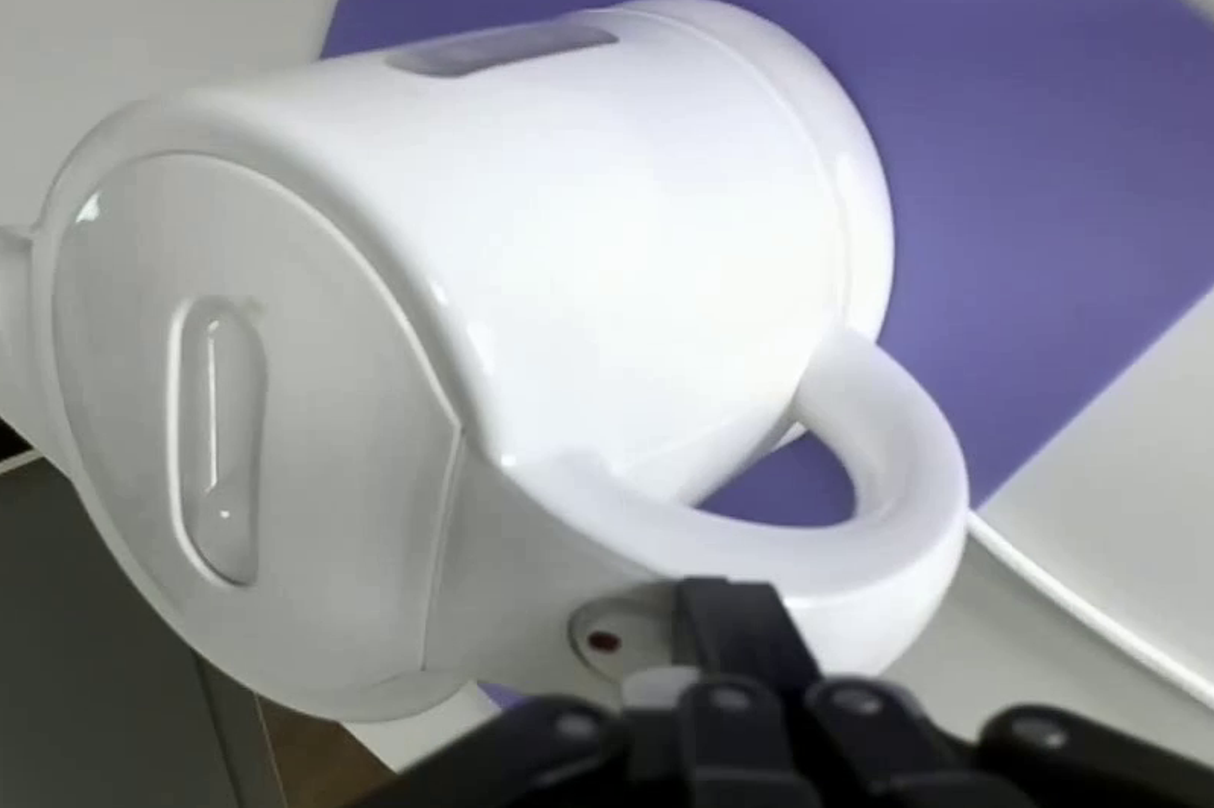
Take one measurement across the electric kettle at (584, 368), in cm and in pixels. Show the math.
Real size ≈ 21.1 cm
Edges: (62, 468), (883, 311)
Apparent size = √((883 - 62)² + (468 - 311)²) = 836 px
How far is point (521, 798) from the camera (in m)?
0.107
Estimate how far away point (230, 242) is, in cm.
18.3
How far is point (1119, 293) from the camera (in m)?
0.278
